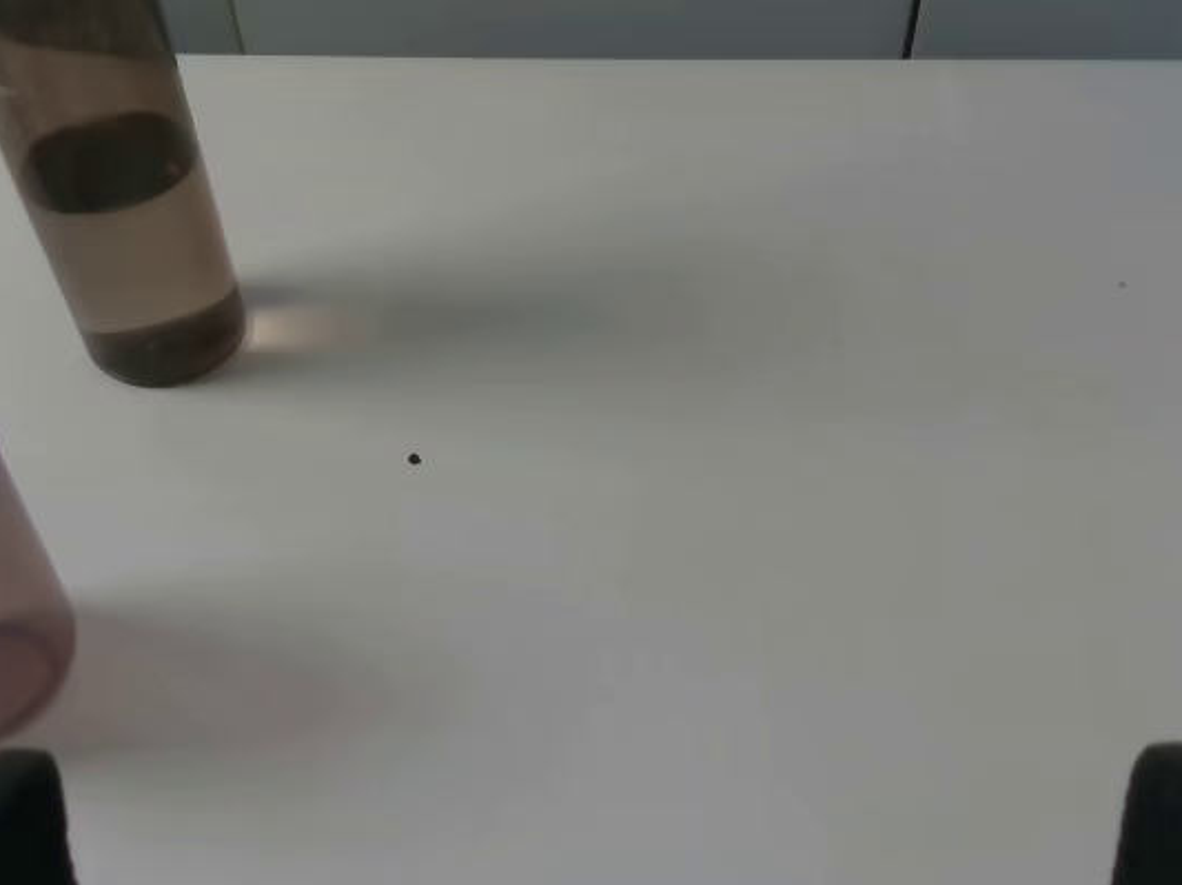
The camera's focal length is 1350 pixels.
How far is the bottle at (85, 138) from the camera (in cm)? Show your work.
Real span ~ 5.8 cm
Endpoints: (8, 160), (190, 110)
Apparent span = sqrt((190 - 8)**2 + (160 - 110)**2) = 189 px
Depth = focal length * real span / apparent span = 1350 * 5.8 / 189 = 41.4 cm
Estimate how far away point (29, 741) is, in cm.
39.2
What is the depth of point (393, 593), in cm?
43.3
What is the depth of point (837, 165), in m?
0.594
